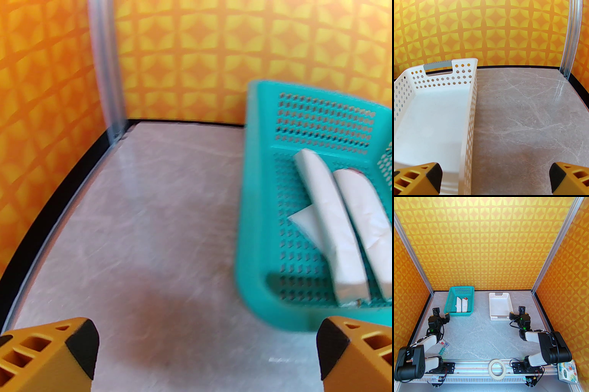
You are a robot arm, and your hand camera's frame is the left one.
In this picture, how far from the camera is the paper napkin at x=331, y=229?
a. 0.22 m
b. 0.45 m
a.
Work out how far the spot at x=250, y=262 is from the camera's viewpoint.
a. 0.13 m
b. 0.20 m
a.
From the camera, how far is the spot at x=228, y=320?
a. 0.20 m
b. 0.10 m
a.
